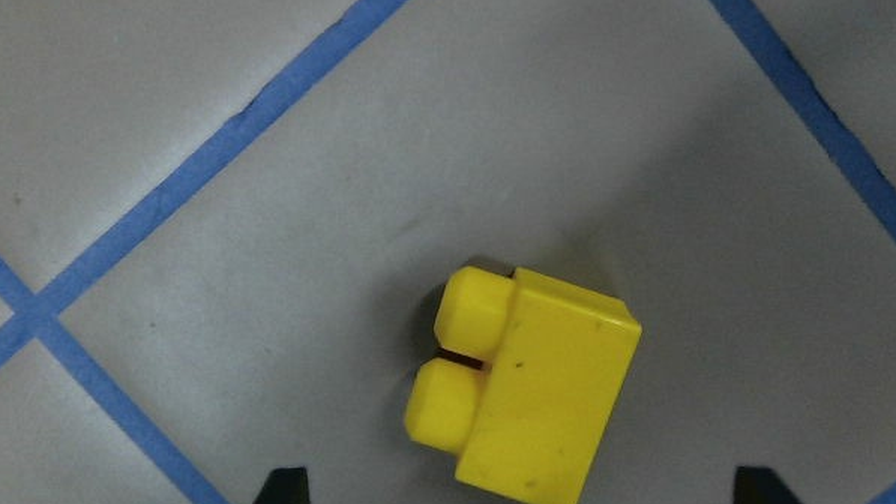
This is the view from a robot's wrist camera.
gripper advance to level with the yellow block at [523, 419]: 4.3 centimeters
